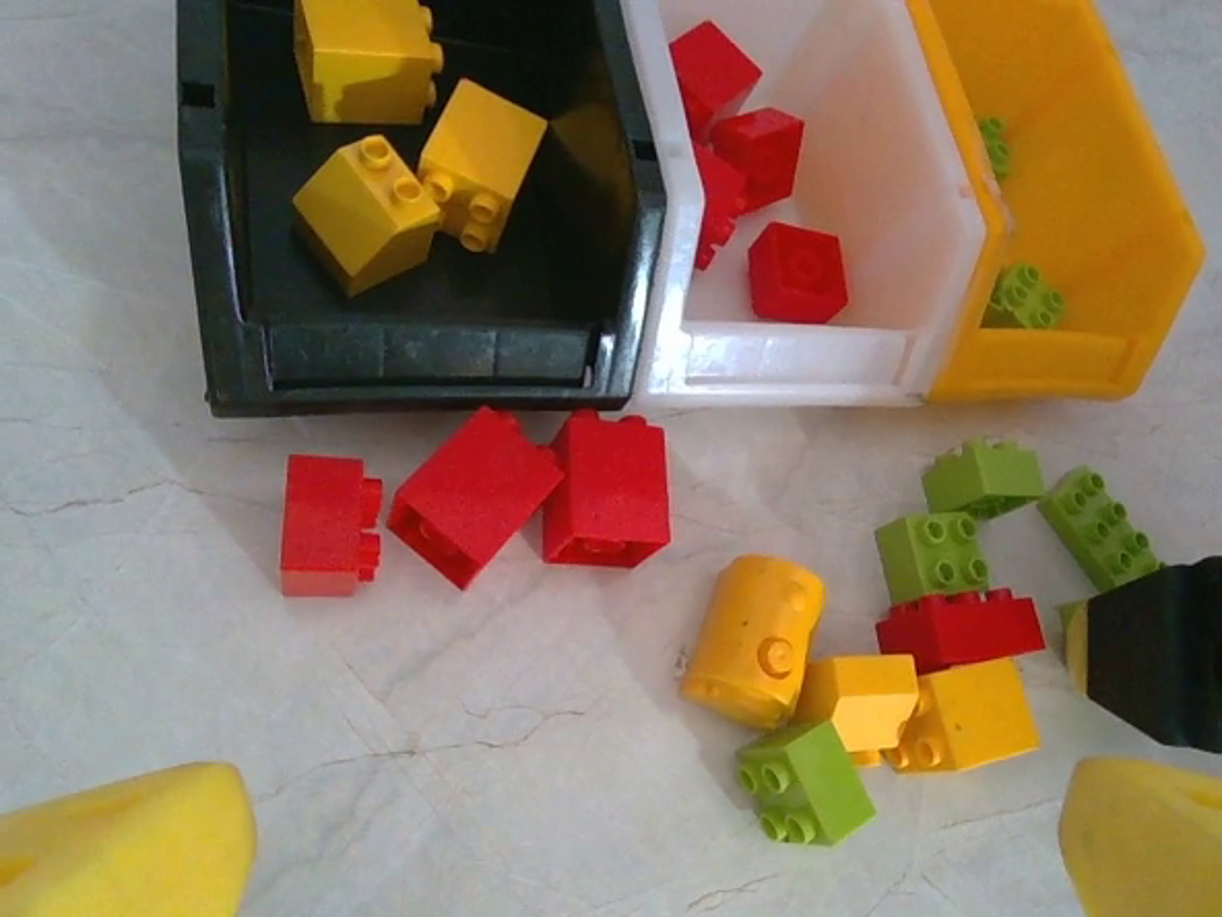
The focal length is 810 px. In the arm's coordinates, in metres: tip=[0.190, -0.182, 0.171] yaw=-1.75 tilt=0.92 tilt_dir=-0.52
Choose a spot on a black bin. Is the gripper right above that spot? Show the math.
Black bin: pixel (525, 325)
Going straight down, the gripper lands at: (428, 825)
Gap right in the image ≈ 0.008 m
Gap up in the image ≈ 0.135 m
Image right, in the arm's axes = (cos(yaw), sin(yaw)) = (cos(-1.75), sin(-1.75)) = (-0.178, -0.984)
Image up, in the arm's axes = (-sin(yaw), cos(yaw)) = (0.984, -0.178)
Move = gap right × image right + gap up × image up = 0.008 × (-0.178, -0.984) + 0.135 × (0.984, -0.178) = (0.131, -0.032) m
Target = tip + move = (0.190, -0.182) + (0.131, -0.032) = (0.321, -0.214) m
Distance to move = √(0.131² + (-0.032)²) = 0.135 m
Lined up (within 0.02 m)? 0.135 ≥ 0.02, so no
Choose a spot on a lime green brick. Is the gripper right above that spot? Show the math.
Lime green brick: pixel (799, 775)
Going straight down, the gripper lands at: (428, 825)
Gap right in the image ≈ 0.100 m
Gap up in the image ≈ 0.013 m
Image right, in the arm's axes = (cos(yaw), sin(yaw)) = (cos(-1.75), sin(-1.75)) = (-0.178, -0.984)
Image up, in the arm's axes = (-sin(yaw), cos(yaw)) = (0.984, -0.178)
Move = gap right × image right + gap up × image up = 0.100 × (-0.178, -0.984) + 0.013 × (0.984, -0.178) = (-0.005, -0.101) m
Target = tip + move = (0.190, -0.182) + (-0.005, -0.101) = (0.185, -0.283) m
Distance to move = √((-0.005)² + (-0.101)²) = 0.101 m
Lined up (within 0.02 m)? 0.101 ≥ 0.02, so no
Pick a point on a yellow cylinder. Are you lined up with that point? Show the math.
Yellow cylinder: pixel (750, 655)
Going straight down, the gripper lands at: (428, 825)
Gap right in the image ≈ 0.087 m
Gap up in the image ≈ 0.047 m
Image right, in the arm's axes = (cos(yaw), sin(yaw)) = (cos(-1.75), sin(-1.75)) = (-0.178, -0.984)
Image up, in the arm's axes = (-sin(yaw), cos(yaw)) = (0.984, -0.178)
Move = gap right × image right + gap up × image up = 0.087 × (-0.178, -0.984) + 0.047 × (0.984, -0.178) = (0.031, -0.094) m
Target = tip + move = (0.190, -0.182) + (0.031, -0.094) = (0.221, -0.276) m
Distance to move = √(0.031² + (-0.094)²) = 0.099 m
Lined up (within 0.02 m)? 0.099 ≥ 0.02, so no
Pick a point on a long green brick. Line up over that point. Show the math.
Long green brick: pixel (1080, 511)
Going straight down, the gripper lands at: (428, 825)
Gap right in the image ≈ 0.259 m
Gap up in the image ≈ 0.123 m
Image right, in the arm's axes = (cos(yaw), sin(yaw)) = (cos(-1.75), sin(-1.75)) = (-0.178, -0.984)
Image up, in the arm's axes = (-sin(yaw), cos(yaw)) = (0.984, -0.178)
Move = gap right × image right + gap up × image up = 0.259 × (-0.178, -0.984) + 0.123 × (0.984, -0.178) = (0.075, -0.277) m
Target = tip + move = (0.190, -0.182) + (0.075, -0.277) = (0.265, -0.459) m
Distance to move = √(0.075² + (-0.277)²) = 0.287 m
Already lined up (within 0.02 m)? 0.287 ≥ 0.02, so no
